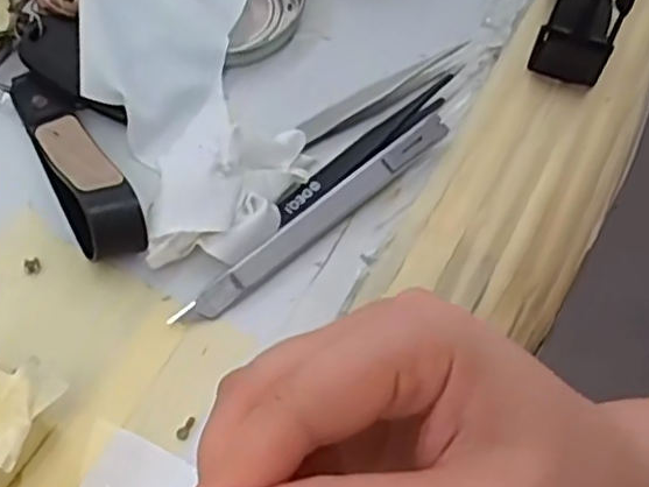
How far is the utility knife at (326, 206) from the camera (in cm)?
28.9
